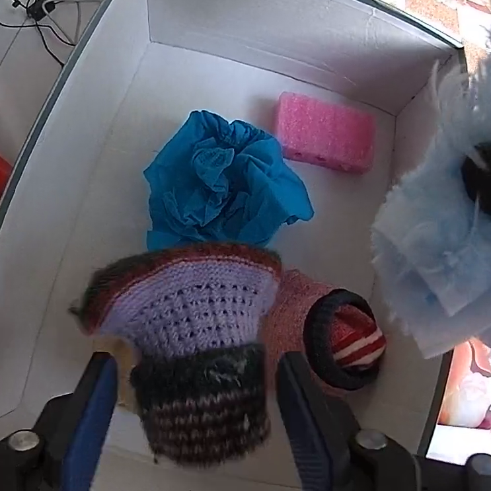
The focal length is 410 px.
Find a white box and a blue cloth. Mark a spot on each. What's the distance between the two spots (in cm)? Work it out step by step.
White box: pixel (196, 28), depth ≈ 25.1 cm
Blue cloth: pixel (222, 180), depth ≈ 21.2 cm
Gap across the image ≈ 12.0 cm
Depth gap = 25.1 - 21.2 = 3.9 cm
Total distance = √(gap across the image² + depth gap²) = √(12.0² + 3.9²) = 12.6 cm
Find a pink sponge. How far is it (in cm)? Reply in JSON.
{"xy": [317, 132], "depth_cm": 24.8}
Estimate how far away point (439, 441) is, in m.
0.230
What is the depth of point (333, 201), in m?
0.259
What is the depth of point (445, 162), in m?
0.089
